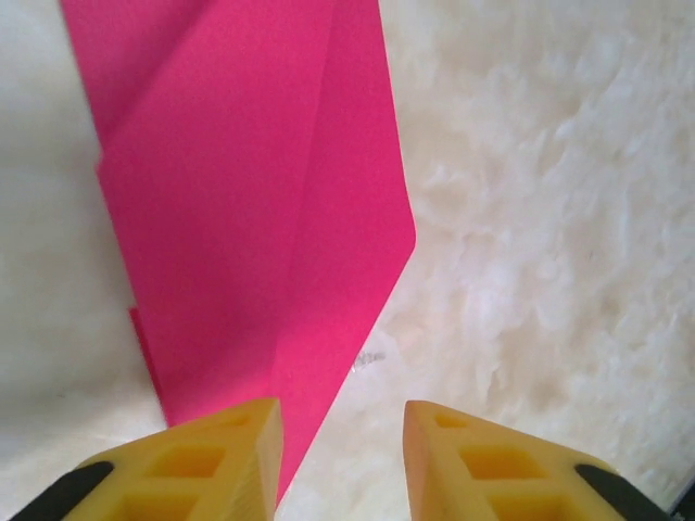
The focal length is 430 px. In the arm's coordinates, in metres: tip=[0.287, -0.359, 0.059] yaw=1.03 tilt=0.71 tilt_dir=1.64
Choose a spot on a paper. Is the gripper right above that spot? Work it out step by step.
Paper: at (251, 217)
Spot straight below the gripper: (260, 367)
Error right in the image: about -0.003 m
Error up in the image: about 0.045 m
Image right, in the arm's axes = (cos(yaw), sin(yaw)) = (cos(1.03), sin(1.03)) = (0.515, 0.857)
Image up, in the arm's axes = (-sin(yaw), cos(yaw)) = (-0.857, 0.515)
Move = error right * image right + error up * image up = -0.003 * (0.515, 0.857) + 0.045 * (-0.857, 0.515) = (-0.040, 0.021) m
New position = tip + move = (0.287, -0.359) + (-0.040, 0.021) = (0.247, -0.338) m
Length of the move = sqrt((-0.040)^2 + 0.021^2) = 0.045 m
Lined up (within 0.02 m)? 0.045 >= 0.02, so no
